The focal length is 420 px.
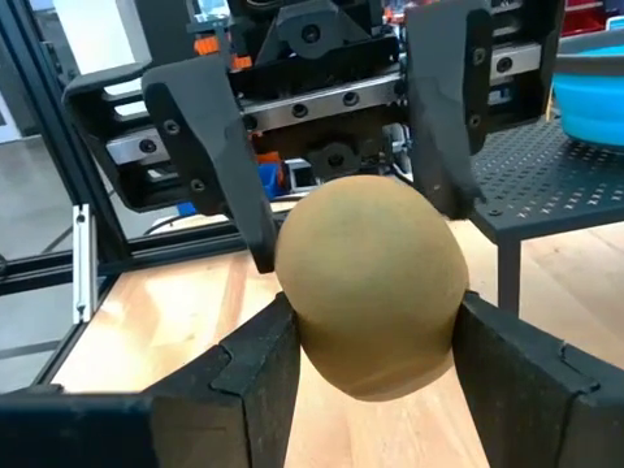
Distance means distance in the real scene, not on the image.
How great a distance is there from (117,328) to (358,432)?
342 mm

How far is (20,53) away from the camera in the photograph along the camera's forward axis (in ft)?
1.68

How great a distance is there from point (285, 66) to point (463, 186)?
81 mm

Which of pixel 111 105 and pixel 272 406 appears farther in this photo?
pixel 111 105

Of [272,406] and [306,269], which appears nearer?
[272,406]

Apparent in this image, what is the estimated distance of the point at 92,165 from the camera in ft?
1.97

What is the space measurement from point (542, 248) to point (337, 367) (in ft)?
1.59

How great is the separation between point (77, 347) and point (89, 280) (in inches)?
4.29

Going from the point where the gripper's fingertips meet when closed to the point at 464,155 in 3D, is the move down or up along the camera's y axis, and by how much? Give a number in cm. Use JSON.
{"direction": "up", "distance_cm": 4.3}

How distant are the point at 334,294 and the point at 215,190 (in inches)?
3.00

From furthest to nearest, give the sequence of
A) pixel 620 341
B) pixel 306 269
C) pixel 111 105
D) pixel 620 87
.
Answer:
pixel 620 341 → pixel 620 87 → pixel 111 105 → pixel 306 269

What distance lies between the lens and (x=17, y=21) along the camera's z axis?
0.50 metres

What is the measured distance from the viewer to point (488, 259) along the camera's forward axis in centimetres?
49.6

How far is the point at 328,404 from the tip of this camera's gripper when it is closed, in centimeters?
27.1

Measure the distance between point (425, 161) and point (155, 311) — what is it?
1.579ft

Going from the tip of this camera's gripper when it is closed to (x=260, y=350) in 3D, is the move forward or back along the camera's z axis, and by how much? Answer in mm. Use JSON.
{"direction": "back", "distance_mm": 36}

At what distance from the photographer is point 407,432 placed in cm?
30.9

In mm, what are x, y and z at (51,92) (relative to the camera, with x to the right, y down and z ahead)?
(-322, -175, 536)

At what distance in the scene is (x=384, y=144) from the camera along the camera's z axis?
6.52 inches

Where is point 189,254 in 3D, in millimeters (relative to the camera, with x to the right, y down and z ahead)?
(-187, 31, 654)

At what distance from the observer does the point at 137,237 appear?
0.70 m

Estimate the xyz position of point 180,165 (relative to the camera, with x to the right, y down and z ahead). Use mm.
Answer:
(-45, -24, 148)

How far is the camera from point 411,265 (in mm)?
91

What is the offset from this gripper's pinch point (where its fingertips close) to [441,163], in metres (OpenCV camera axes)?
(0.023, -0.041, 0.018)

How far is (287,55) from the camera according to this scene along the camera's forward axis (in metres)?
0.16

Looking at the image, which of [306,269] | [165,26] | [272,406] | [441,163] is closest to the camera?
[272,406]

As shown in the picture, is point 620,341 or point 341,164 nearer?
point 341,164
